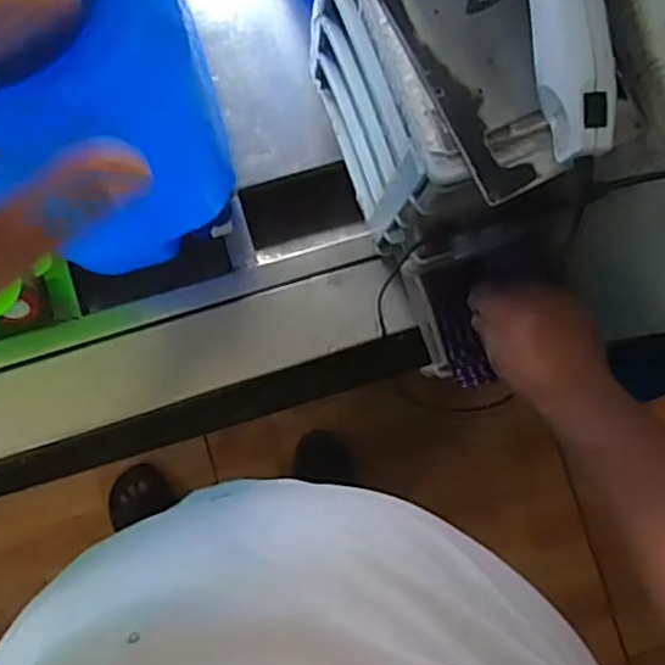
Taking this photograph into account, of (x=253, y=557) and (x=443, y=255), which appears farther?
(x=443, y=255)

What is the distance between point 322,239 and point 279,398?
0.520 meters

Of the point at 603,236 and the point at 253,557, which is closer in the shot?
the point at 253,557

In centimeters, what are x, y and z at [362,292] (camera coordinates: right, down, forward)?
(2.9, -3.8, 68.9)

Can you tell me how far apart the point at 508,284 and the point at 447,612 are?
29.0 cm

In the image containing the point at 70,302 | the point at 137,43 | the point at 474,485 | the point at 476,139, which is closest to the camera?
the point at 137,43

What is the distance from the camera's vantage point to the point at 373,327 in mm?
690

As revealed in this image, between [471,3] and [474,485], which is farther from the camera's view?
[474,485]

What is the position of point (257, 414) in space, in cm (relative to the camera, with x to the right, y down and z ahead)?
(-12.2, 13.4, 119.8)

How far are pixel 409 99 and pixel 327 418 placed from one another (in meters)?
0.809

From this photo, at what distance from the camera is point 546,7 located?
1.433 ft

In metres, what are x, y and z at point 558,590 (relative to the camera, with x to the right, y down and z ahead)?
(0.377, 0.428, 1.215)

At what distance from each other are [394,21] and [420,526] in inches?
12.41

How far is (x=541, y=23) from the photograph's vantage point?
440 mm

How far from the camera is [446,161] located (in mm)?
461

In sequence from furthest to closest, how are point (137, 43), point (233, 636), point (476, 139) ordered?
point (476, 139) > point (137, 43) > point (233, 636)

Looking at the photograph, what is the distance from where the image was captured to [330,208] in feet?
2.358

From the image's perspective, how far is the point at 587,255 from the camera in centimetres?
58.8

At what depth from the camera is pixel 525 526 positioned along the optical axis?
121.1 cm

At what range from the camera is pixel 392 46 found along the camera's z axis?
0.466m

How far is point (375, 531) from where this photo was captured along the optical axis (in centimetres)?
34.0

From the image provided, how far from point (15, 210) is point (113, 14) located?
151 millimetres

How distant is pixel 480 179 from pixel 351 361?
2.457ft
